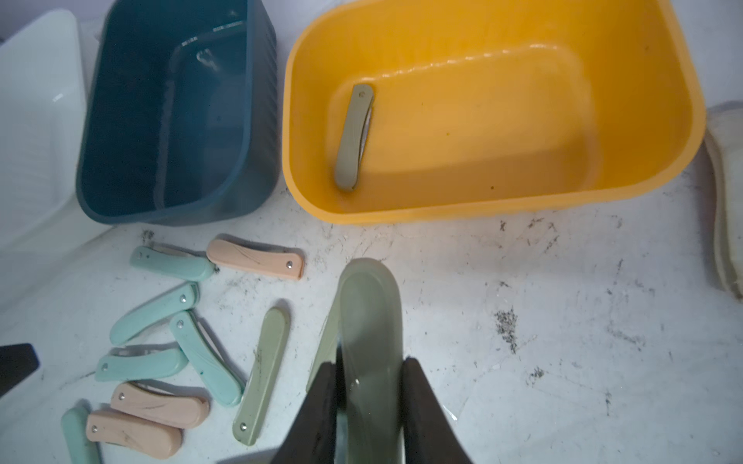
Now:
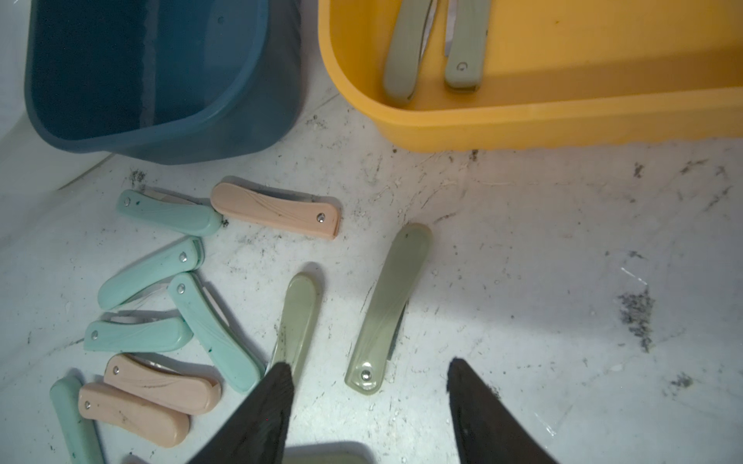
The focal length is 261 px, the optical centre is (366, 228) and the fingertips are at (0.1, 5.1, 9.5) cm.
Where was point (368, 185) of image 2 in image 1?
[325, 238]
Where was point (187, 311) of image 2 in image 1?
[184, 342]
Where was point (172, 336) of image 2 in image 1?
[171, 364]
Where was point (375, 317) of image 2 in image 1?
[329, 339]
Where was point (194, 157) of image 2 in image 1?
[195, 223]
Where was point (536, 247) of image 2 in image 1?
[440, 281]
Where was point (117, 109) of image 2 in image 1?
[137, 186]
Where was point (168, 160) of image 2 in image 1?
[174, 224]
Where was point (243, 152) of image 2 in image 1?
[233, 216]
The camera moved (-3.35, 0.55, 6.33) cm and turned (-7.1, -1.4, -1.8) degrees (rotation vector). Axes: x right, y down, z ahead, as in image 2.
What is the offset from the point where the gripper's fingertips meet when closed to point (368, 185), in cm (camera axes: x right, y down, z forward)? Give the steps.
Match in image 1: (325, 238)
Lens distortion: small
Without the rotation = (325, 238) rotated by (7.1, 1.4, 1.8) degrees = (332, 204)
Disparity in x = 332 − 368 = -36 px
Pixels from centre = 332 − 366 = -34 px
Depth = (focal length × move right − pixels from centre × move ahead) / disparity = (261 × (-3.35) − (-34) × 6.33) / (-36) = (-874.35 − (-215.22)) / (-36) = -659.13 / (-36) = 18.3 cm
Right of the camera ≈ 0.1 cm
Down from the camera ≈ -2.8 cm
From the fingertips = (right, down, depth) − fingertips = (0.1, -2.8, 18.3) − (0.1, 5.1, 9.5) = (0.0, -7.9, 8.8) cm
Between the fingers? no
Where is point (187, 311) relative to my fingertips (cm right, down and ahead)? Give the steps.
Match in image 1: (184, 342)
Lens distortion: small, but non-square pixels can throw off triangulation
Estimated depth ≈ 18.8 cm
Right of the camera ≈ -13.0 cm
Down from the camera ≈ 5.6 cm
From the fingertips = (right, down, depth) − fingertips = (-13.0, 5.6, 18.8) − (0.1, 5.1, 9.5) = (-13.1, 0.5, 9.3) cm
Between the fingers? no
